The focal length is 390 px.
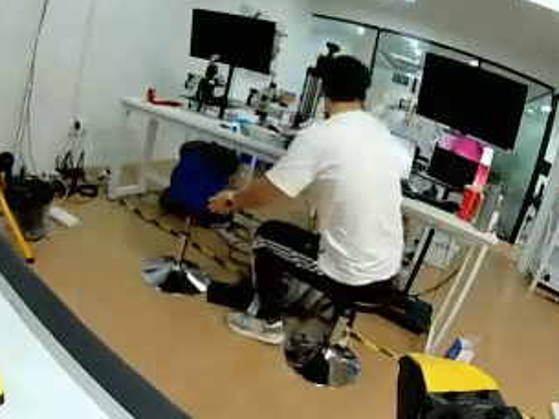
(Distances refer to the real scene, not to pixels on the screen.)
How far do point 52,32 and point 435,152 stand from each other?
259.8 cm

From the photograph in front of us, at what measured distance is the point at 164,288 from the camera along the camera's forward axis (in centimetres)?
184.4

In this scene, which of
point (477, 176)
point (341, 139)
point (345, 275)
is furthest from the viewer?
point (477, 176)

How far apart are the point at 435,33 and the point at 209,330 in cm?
523.5

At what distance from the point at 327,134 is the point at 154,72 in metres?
2.56

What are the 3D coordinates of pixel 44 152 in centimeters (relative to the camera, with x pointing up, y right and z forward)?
(43.4, -176.3, 252.4)

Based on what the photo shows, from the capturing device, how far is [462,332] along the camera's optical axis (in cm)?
231.8

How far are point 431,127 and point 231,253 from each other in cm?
146.6

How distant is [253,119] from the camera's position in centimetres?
227.2

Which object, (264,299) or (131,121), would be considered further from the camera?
(131,121)

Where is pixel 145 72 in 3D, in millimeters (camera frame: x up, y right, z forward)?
(1243, -1160, 3161)

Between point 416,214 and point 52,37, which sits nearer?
point 416,214

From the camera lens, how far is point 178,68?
11.545 ft

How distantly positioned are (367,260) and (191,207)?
81.1 centimetres

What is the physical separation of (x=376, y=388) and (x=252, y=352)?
23.73 inches

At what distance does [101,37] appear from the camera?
8.524ft

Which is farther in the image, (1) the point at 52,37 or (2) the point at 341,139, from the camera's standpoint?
(1) the point at 52,37

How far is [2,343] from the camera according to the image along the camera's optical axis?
311mm

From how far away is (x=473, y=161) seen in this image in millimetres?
1799

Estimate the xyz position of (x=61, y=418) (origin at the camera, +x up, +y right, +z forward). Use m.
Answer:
(-0.193, -0.181, 0.269)

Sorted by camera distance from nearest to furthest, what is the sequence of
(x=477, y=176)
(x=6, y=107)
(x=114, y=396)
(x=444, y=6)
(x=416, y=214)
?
(x=114, y=396)
(x=416, y=214)
(x=477, y=176)
(x=6, y=107)
(x=444, y=6)

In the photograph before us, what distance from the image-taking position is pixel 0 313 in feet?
1.13

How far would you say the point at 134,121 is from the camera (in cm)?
315.8
